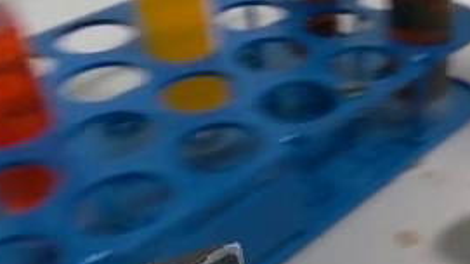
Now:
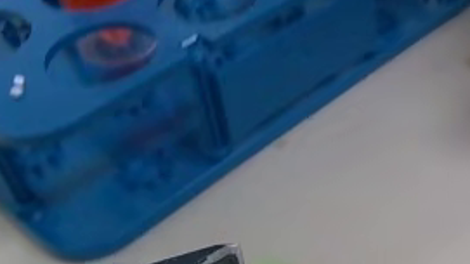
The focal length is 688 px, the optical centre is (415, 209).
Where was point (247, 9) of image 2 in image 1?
[161, 217]
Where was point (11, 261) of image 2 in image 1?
out of view
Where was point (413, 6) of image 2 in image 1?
[347, 176]
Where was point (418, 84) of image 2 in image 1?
[348, 263]
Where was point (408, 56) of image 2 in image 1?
[340, 231]
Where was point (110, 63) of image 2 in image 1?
out of view
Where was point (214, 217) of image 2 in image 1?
out of view
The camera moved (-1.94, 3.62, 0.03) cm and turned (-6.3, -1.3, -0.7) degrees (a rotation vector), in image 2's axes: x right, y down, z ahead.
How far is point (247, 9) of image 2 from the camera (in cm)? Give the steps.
Match in image 1: (161, 217)
Lens distortion: small
Corrected for the turn = (161, 217) rotated by (6.3, 1.3, 0.7) degrees = (178, 138)
Parallax in y = 138 - 9 = 129 px
Pixels from centre = 138 - 209 = -71 px
Depth = (focal length · move down - pixels from centre · move ahead) / parallax = (688 · 3.62 - (-71) · 0.03) / 129 = (2490.56 - (-2.13)) / 129 = 2492.69 / 129 = 19.3 cm
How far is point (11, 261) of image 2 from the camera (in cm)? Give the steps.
Match in image 1: out of view, so can't triangulate
Depth by eye ≈ 18.1 cm
